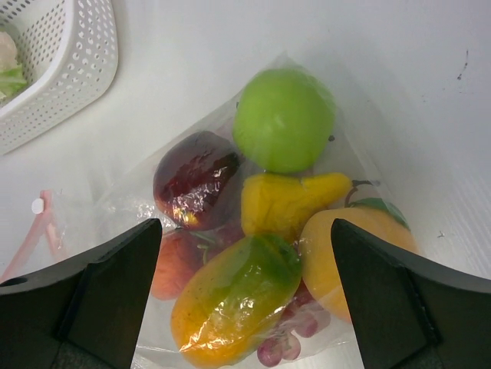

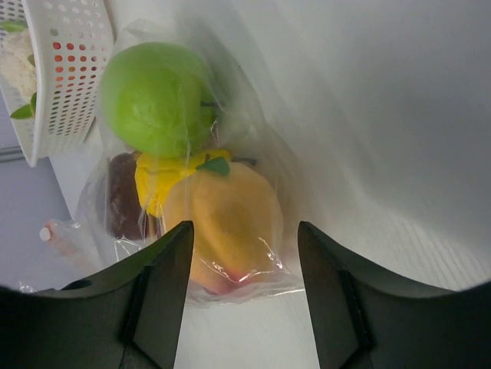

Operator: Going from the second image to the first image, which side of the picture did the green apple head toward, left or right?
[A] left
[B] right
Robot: [B] right
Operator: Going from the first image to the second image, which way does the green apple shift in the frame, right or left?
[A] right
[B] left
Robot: [B] left
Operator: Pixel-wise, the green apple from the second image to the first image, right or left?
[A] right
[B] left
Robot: [A] right
